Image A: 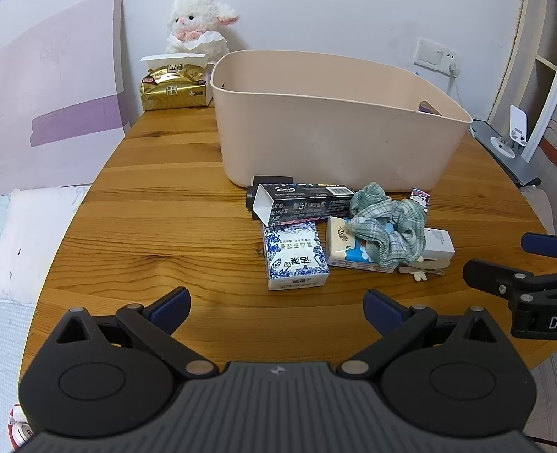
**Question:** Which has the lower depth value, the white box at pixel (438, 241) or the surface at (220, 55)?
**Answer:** The white box at pixel (438, 241)

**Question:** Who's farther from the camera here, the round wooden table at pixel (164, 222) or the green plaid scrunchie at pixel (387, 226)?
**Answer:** The round wooden table

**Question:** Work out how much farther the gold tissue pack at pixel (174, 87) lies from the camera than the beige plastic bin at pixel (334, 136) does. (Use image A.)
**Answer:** About 182 millimetres

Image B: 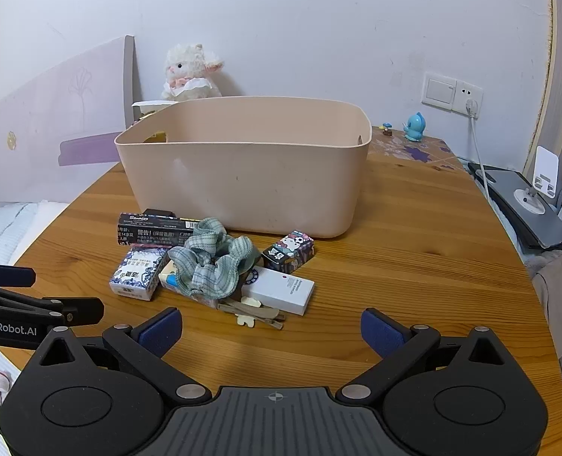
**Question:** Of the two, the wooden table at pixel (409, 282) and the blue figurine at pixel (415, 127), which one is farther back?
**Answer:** The blue figurine

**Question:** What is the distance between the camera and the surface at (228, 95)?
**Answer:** About 688 millimetres

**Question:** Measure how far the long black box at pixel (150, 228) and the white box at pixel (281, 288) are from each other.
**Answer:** About 143 millimetres

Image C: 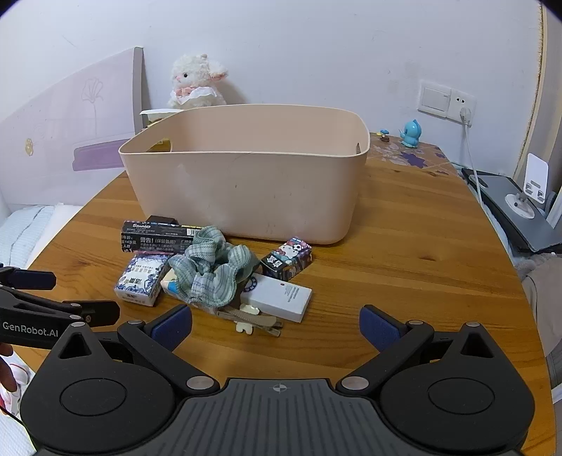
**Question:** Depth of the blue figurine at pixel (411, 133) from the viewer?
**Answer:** About 535 millimetres

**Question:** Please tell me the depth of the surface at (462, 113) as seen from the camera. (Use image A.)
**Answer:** About 245 millimetres

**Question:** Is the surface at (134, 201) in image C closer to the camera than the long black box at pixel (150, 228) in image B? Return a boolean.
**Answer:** False

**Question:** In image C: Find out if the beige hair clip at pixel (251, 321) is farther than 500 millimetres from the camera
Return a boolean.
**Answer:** False

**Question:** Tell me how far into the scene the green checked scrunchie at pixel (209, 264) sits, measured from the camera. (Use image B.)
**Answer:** About 233 millimetres

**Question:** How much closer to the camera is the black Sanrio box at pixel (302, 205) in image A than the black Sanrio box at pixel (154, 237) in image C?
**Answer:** 33 millimetres

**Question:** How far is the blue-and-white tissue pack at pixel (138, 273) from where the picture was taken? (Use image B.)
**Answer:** About 247 millimetres

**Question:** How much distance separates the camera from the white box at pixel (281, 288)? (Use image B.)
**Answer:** About 244 millimetres

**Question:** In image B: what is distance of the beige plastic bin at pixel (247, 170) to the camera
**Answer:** About 259 millimetres

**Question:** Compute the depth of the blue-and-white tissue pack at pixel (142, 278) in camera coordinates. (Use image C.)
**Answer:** About 241 millimetres

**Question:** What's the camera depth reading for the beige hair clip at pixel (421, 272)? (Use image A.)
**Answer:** About 227 millimetres

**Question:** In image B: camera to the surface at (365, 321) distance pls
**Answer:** About 124 millimetres

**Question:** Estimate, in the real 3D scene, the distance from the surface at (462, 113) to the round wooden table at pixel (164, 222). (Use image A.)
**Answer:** About 369 millimetres

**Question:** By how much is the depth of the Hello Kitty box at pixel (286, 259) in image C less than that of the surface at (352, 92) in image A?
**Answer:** 124 millimetres

